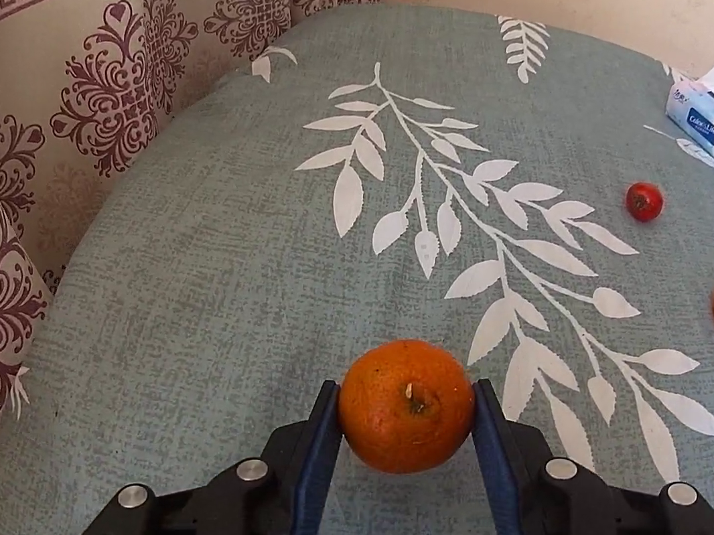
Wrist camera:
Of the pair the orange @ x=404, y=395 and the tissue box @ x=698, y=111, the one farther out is the tissue box.
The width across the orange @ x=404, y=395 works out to 1.4 inches.
